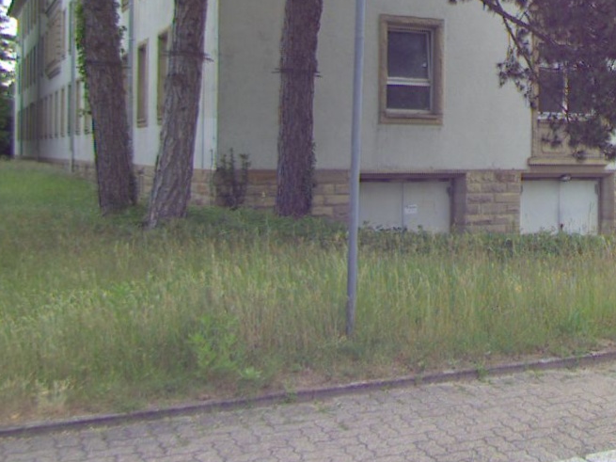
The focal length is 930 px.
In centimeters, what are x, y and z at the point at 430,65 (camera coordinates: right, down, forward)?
(270, -353, 2039)

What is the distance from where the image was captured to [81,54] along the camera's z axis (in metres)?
15.2

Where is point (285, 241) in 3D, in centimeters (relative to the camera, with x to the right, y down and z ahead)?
(-22, 11, 1104)

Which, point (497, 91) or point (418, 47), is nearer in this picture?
point (497, 91)

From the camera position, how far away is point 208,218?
12.3 m

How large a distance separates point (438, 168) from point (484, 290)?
13.6 m

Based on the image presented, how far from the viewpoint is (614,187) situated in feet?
72.6

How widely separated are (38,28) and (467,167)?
41.3m

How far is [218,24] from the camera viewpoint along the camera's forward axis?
736 inches

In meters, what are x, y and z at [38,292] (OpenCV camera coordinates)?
(-2.03, 0.43, 7.94)

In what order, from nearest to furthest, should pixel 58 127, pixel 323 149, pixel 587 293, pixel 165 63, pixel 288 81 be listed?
pixel 587 293, pixel 165 63, pixel 288 81, pixel 323 149, pixel 58 127

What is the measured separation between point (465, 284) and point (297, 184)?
26.0ft

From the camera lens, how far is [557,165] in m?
21.6

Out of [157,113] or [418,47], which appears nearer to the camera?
[157,113]

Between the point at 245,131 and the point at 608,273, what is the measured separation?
39.6ft

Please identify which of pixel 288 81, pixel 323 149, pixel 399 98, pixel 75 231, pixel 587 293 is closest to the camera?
pixel 587 293

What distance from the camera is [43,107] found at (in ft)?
175

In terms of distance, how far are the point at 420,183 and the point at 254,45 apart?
4731 millimetres

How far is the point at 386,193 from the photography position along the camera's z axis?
2058 cm

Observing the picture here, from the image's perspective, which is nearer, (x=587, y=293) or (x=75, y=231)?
(x=587, y=293)

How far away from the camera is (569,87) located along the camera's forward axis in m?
12.6

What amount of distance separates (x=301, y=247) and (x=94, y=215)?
444 centimetres

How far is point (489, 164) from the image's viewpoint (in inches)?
823
